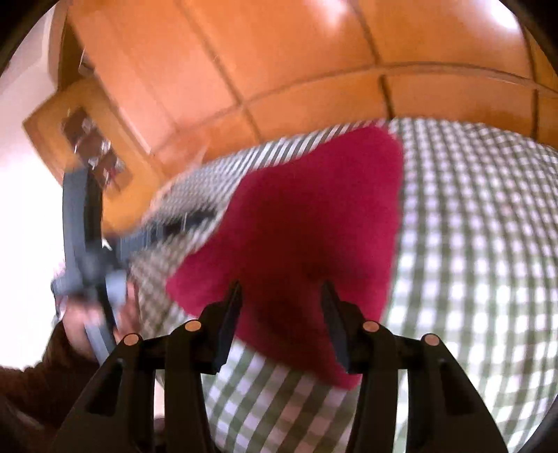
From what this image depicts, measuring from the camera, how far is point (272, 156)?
493 mm

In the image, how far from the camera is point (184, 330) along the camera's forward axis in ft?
0.23

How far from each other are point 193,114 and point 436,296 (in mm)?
835

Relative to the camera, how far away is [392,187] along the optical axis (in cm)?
23.3

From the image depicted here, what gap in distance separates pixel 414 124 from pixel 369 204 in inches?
10.53

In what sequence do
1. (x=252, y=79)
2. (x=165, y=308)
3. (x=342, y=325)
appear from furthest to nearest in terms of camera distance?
(x=252, y=79) → (x=165, y=308) → (x=342, y=325)

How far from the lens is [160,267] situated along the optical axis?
1.280 ft

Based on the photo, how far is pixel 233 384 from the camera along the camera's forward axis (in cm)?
17.9

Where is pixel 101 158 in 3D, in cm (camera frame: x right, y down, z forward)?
(-187.8, -78.8, 159.7)

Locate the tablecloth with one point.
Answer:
[470, 244]

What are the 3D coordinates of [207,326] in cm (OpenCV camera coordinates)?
(-2.9, 3.8, 7.8)

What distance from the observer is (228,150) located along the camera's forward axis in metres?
0.73

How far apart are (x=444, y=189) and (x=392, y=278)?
0.15 m

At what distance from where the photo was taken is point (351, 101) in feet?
1.32

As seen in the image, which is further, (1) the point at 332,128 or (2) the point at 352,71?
(1) the point at 332,128

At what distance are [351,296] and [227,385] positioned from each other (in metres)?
0.16

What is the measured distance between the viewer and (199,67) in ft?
1.56

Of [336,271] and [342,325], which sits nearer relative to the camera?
[342,325]
